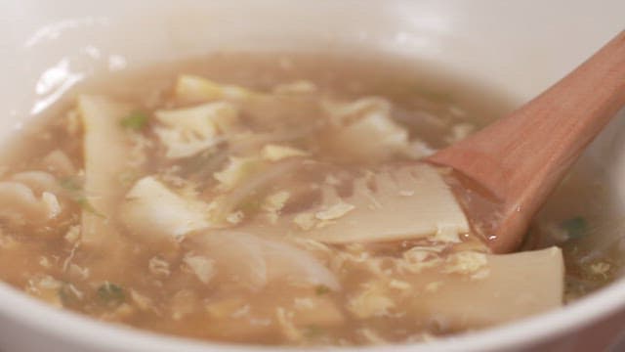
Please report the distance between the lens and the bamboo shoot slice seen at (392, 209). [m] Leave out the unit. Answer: 0.337
